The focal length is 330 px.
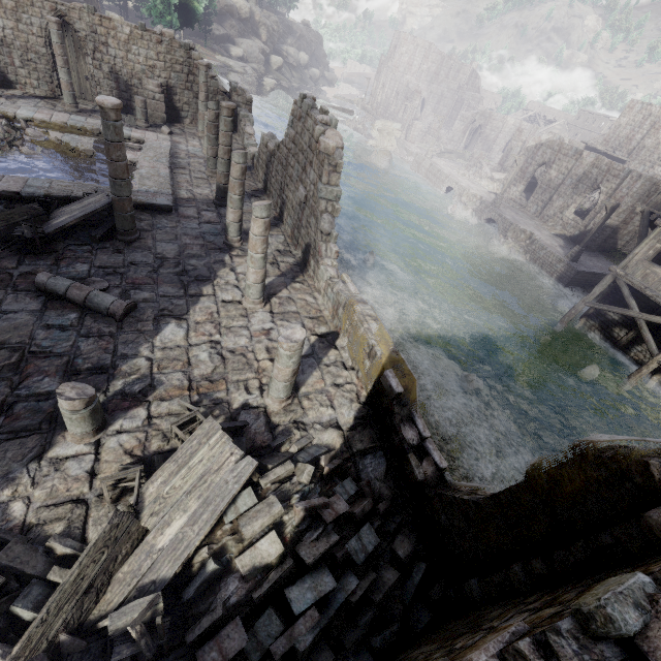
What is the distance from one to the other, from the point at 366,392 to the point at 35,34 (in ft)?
86.3

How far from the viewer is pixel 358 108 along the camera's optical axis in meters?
73.9

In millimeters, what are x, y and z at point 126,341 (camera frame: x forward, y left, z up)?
(8211, 5068, -269)

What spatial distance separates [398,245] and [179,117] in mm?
17767

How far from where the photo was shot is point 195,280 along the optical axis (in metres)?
10.6

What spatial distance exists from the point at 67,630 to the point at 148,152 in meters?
18.6

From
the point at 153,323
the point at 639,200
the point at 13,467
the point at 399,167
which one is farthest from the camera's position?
the point at 399,167

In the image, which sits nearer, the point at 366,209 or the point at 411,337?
the point at 411,337

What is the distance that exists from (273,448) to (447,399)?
9062 mm

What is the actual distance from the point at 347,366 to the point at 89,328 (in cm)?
669

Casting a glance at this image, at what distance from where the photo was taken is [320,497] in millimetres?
6195

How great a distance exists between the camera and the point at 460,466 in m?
11.1

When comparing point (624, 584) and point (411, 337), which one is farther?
point (411, 337)

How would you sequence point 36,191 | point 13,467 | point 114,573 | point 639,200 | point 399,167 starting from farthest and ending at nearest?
point 399,167
point 639,200
point 36,191
point 13,467
point 114,573

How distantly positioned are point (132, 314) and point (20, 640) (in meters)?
6.63

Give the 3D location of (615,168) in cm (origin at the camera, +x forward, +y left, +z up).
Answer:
(2811, -2420, 1375)

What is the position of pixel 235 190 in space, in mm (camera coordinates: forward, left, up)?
(11242, 3215, 4760)

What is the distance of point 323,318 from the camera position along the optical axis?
1087 centimetres

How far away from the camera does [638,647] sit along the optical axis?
2330 mm

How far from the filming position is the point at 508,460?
1216 cm

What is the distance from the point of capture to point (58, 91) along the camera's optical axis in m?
19.8

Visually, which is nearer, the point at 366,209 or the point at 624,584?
the point at 624,584

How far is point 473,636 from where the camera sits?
3.54m
